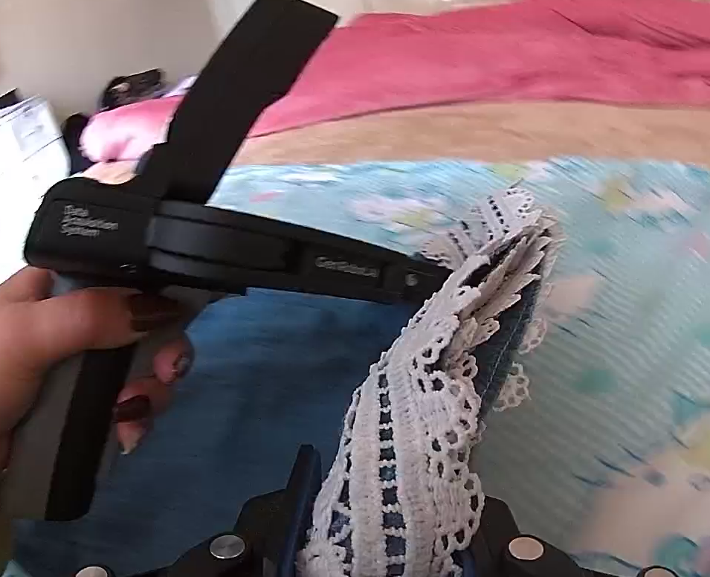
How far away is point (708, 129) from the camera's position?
0.516 metres

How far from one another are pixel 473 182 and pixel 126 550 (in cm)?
40.8

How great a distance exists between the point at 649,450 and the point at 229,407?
20.6 centimetres

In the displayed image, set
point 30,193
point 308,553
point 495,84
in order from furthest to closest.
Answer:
point 30,193
point 495,84
point 308,553

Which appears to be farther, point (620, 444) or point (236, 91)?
point (620, 444)

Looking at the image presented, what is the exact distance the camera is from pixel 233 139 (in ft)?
0.441

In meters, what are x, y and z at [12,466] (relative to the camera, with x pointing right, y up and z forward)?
(-0.132, -0.061, 0.127)

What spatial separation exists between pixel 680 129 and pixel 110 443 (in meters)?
0.746

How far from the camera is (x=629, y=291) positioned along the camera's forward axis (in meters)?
0.249

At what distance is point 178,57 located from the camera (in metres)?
2.810

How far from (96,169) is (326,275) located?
122.8 centimetres

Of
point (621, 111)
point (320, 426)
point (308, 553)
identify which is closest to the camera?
point (308, 553)

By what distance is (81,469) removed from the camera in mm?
138

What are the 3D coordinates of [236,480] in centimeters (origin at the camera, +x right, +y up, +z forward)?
(-5.5, -8.6, 19.0)

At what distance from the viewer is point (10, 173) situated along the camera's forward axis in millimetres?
1447

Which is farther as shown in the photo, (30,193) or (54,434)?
(30,193)

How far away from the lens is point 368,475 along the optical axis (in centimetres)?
8.0

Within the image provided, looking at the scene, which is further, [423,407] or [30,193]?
[30,193]

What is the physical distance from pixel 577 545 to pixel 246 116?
7.37 inches

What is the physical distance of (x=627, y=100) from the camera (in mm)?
655

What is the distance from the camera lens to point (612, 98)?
0.666 meters

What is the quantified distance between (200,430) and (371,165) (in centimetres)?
37.9

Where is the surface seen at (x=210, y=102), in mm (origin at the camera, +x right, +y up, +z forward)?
(-45, 59, 130)
